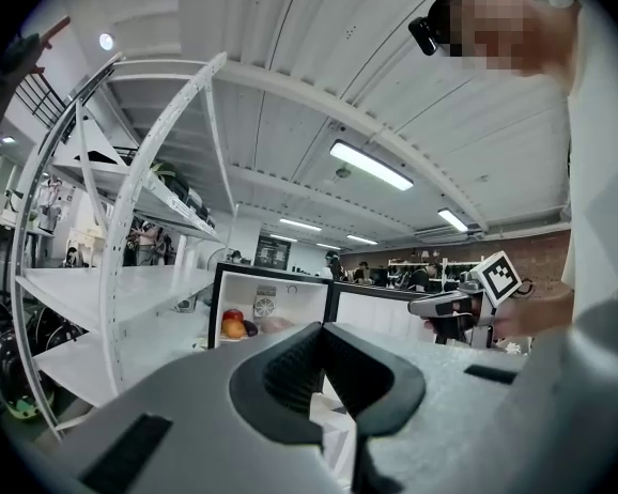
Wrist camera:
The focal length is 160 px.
From the lens, the point at (390, 266) is about 4.23 metres away.
The fridge at pixel (264, 294) sits 0.71 metres from the camera.
From the viewpoint of this photo, the point at (229, 143) is 2.12 metres away.
Depth-wise, of the point at (448, 237) and the point at (376, 112), the nearer is the point at (376, 112).
The range offset of the point at (261, 161) beyond the point at (358, 163) is 0.88 metres.
In camera coordinates, the point at (372, 202) has a depth of 3.22 metres.
As the crow flies, the point at (372, 202) to the fridge at pixel (264, 294) is 3.18 metres.
